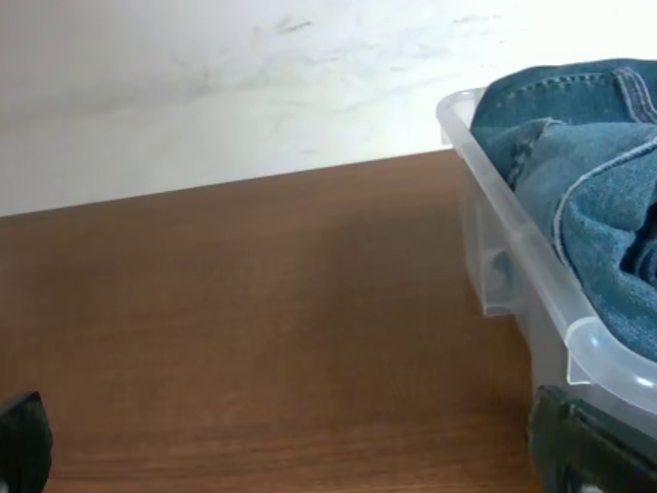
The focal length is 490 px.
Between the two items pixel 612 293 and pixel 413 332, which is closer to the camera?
pixel 612 293

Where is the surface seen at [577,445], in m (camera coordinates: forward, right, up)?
(0.083, 0.040, -0.032)

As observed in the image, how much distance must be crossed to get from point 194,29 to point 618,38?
0.467 meters

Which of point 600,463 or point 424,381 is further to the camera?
point 424,381

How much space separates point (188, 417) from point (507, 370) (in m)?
0.202

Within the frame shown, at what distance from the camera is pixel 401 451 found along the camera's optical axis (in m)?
0.273

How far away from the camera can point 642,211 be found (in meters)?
0.167

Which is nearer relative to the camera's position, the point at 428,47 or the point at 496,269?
the point at 496,269

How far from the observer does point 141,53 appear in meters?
0.550

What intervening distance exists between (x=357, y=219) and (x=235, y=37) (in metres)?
0.250

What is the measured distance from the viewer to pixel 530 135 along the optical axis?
0.235 meters

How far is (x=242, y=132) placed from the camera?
0.603 metres

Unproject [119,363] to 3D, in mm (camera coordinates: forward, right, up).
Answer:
(365, -160, -89)

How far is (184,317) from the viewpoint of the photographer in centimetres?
40.2

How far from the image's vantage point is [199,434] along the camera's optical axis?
29.9cm

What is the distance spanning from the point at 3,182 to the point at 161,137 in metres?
0.235

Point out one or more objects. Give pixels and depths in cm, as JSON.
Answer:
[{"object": "dark jeans", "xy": [656, 208], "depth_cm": 17.8}, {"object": "white wall", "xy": [185, 72], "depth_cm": 56.2}]

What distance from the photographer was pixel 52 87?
0.565 meters
